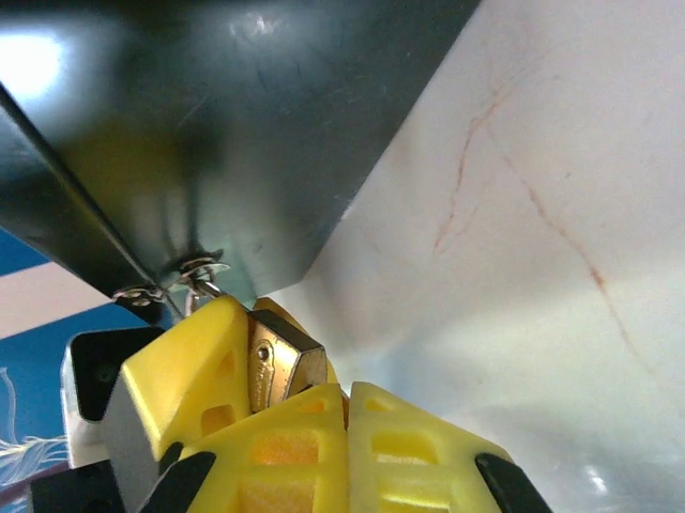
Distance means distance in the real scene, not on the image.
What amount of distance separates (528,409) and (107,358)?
0.164 meters

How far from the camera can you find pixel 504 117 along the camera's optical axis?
7.3 centimetres

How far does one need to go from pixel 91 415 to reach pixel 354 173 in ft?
0.449

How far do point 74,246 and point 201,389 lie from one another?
4.4 cm

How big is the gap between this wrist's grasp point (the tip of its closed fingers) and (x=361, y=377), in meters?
0.123

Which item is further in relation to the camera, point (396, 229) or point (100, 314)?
point (100, 314)

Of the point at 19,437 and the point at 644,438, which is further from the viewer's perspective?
the point at 19,437

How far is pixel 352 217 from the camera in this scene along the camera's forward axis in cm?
15.4

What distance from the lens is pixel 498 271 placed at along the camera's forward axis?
0.291 ft

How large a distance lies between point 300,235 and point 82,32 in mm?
112

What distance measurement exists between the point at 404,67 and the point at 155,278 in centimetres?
9.9

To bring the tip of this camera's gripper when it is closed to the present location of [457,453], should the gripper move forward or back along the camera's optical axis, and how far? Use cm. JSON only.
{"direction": "back", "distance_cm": 3.0}

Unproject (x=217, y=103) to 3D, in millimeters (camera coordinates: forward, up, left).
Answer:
(68, 25, 20)

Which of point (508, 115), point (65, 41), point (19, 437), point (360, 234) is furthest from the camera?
point (19, 437)

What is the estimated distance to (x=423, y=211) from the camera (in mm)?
108

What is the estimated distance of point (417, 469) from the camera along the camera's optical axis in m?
0.060

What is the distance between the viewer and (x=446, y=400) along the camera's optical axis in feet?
0.430

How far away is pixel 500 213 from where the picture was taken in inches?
3.24

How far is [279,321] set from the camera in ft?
0.366

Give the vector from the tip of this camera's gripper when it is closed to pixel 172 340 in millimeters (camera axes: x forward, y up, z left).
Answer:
(21, 11, 47)

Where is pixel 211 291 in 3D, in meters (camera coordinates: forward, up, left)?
(0.140, -0.012, 0.043)

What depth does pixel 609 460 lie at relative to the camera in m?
0.076

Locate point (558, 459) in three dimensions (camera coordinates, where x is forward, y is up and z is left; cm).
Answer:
(9.0, -4.4, -4.7)

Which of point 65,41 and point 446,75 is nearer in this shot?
point 65,41

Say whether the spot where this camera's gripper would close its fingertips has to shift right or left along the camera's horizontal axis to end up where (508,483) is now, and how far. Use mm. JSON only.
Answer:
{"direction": "right", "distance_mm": 21}

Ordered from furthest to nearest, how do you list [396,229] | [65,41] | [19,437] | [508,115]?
[19,437], [396,229], [508,115], [65,41]

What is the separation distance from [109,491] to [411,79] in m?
0.154
